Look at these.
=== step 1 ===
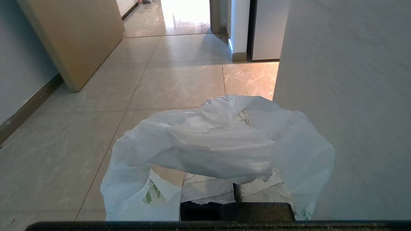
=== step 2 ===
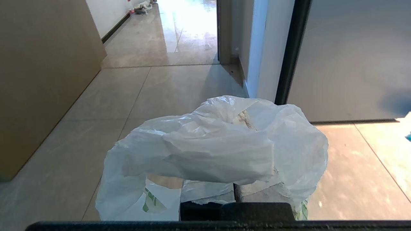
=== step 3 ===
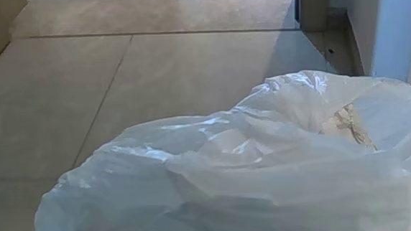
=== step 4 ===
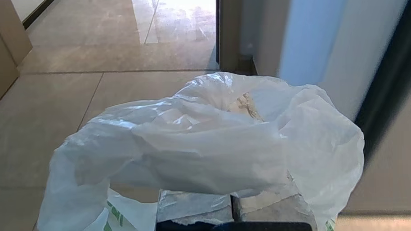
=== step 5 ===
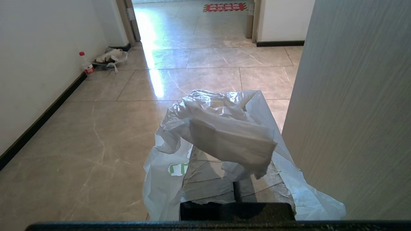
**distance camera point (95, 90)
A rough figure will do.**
1.5 m

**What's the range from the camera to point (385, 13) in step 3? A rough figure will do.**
0.9 m

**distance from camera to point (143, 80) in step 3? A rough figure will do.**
1.3 m

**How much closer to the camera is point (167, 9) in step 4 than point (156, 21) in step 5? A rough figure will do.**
0.8 m

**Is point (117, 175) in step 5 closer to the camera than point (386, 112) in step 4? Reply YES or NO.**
NO

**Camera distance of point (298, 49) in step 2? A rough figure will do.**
0.8 m

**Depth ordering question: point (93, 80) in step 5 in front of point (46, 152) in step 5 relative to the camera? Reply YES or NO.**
NO

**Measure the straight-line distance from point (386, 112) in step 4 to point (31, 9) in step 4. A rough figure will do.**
2.0 m

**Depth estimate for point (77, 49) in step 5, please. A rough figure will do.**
1.5 m

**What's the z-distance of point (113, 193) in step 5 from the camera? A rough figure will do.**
0.8 m

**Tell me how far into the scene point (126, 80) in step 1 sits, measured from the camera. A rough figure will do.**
1.5 m

